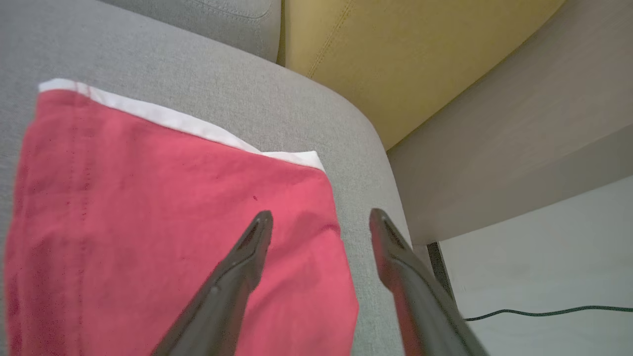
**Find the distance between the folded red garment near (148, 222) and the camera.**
It's about 5.8 in away.

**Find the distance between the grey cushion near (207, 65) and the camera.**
It's about 9.6 in away.

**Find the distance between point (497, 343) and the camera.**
It's about 23.3 in away.

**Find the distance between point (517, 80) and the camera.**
It's about 15.7 in away.

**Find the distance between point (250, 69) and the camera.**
It's about 10.9 in away.

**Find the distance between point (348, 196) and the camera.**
It's about 9.8 in away.

